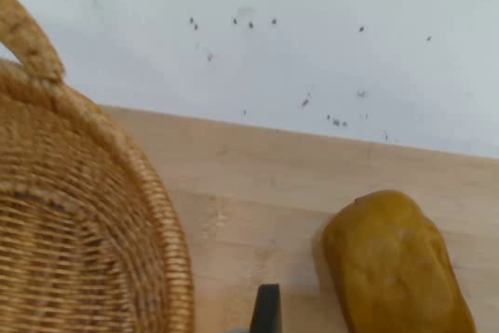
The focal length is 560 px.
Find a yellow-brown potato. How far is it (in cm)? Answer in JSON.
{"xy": [400, 288], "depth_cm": 24.7}
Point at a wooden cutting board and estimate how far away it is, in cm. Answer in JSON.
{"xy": [252, 194], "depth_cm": 31.4}
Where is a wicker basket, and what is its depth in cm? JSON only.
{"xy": [85, 260], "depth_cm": 30.5}
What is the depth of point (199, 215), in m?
0.311
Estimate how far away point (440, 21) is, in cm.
36.1
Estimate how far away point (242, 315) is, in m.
0.294
